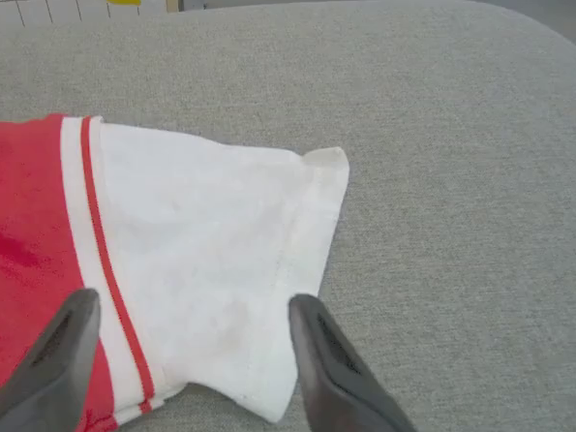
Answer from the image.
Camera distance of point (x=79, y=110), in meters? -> 0.238 m.
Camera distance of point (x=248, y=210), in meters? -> 0.195 m.
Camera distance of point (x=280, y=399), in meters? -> 0.152 m.
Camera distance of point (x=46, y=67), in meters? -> 0.269 m.
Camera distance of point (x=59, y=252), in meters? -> 0.158 m.
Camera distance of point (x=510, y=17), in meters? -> 0.390 m.
